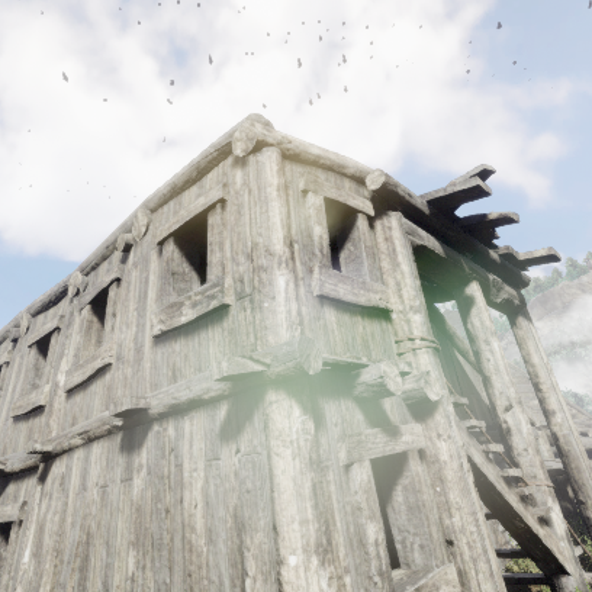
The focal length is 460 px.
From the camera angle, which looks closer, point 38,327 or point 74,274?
point 74,274

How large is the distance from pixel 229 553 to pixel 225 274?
7.60 feet

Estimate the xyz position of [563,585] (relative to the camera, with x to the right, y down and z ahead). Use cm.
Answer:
(328, 350, 599)

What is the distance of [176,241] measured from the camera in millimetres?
5618

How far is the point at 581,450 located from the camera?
8.12 m

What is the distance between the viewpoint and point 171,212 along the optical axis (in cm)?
591

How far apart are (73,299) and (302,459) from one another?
5.62 metres

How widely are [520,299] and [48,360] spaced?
27.7 feet

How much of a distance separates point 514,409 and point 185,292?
192 inches

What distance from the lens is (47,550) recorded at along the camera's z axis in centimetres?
567

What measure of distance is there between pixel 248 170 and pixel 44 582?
5.05 meters

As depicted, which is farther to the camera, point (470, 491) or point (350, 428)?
point (470, 491)

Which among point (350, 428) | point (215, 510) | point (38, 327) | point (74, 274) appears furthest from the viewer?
point (38, 327)

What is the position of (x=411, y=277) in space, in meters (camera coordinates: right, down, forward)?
(1.45, -0.25, 5.79)

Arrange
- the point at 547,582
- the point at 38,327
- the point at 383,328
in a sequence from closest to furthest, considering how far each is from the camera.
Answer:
1. the point at 383,328
2. the point at 547,582
3. the point at 38,327

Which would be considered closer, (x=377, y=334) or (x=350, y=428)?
(x=350, y=428)

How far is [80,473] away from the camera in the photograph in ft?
18.8

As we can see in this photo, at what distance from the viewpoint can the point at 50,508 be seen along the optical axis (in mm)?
5994

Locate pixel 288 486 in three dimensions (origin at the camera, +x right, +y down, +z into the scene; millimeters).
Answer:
(-54, 1353, 3487)

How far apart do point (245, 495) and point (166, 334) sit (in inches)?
85.6

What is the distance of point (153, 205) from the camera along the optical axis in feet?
20.5

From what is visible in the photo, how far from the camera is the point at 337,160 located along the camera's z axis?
231 inches

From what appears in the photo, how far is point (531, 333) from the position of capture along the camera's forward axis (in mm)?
8903
